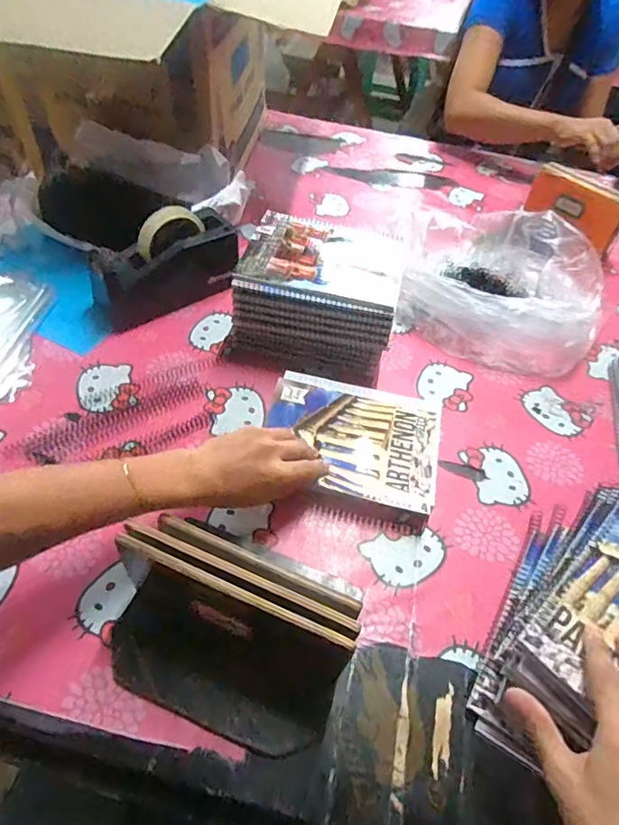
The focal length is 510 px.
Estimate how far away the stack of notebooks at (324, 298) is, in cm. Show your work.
Opposite edges: (231, 279), (394, 316)
Actual size ≈ 22.1 cm
Size in pixels = √((394 - 231)² + (316 - 279)²) = 167 px
Depth = focal length × actual size / size in pixels = 510 × 22.1 / 167 = 67.5 cm
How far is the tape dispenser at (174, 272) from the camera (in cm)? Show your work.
Opposite edges: (95, 301), (238, 239)
Actual size ≈ 21.4 cm
Size in pixels = √((238 - 95)² + (301 - 239)²) = 156 px
Depth = focal length × actual size / size in pixels = 510 × 21.4 / 156 = 70.0 cm
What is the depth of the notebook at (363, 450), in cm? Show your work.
Opposite edges: (264, 423), (437, 462)
Actual size ≈ 20.7 cm
Size in pixels = √((437 - 264)² + (462 - 423)²) = 177 px
Depth = focal length × actual size / size in pixels = 510 × 20.7 / 177 = 59.6 cm
